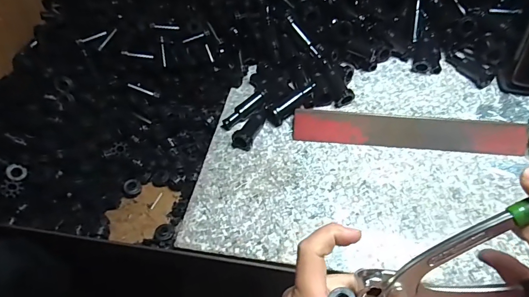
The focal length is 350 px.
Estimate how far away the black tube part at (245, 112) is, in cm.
43.2
